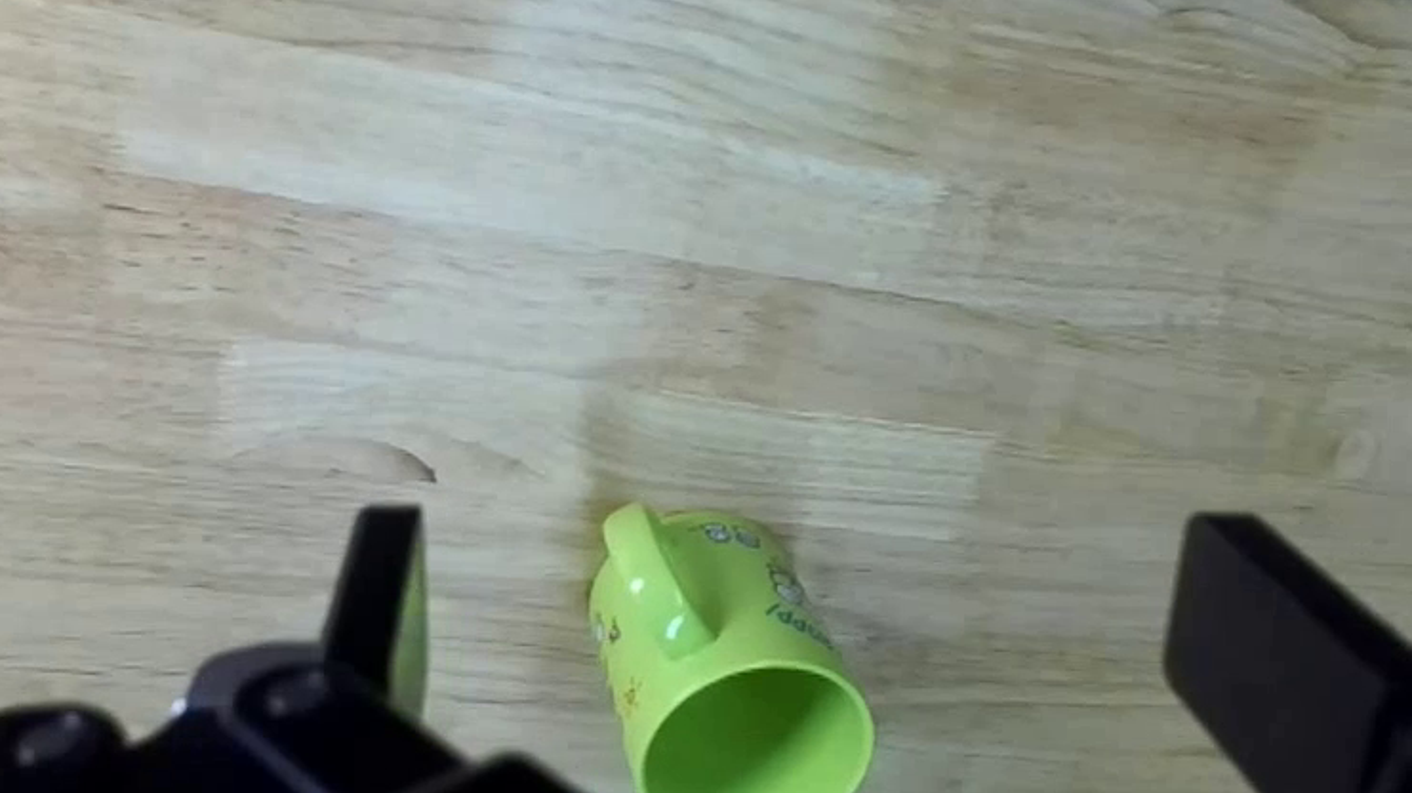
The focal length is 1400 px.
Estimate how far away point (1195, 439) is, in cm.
56.8
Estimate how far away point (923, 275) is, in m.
0.51
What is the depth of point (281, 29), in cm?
43.6
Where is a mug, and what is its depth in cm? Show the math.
Pixel: (721, 614)
Opposite edges: (612, 701), (832, 640)
Size in the image = sqrt((832 - 612)**2 + (701 - 640)**2) = 228 px
Actual size ~ 8.0 cm
Distance from the camera = focal length * actual size / size in the image = 1400 * 8.0 / 228 = 49.1 cm
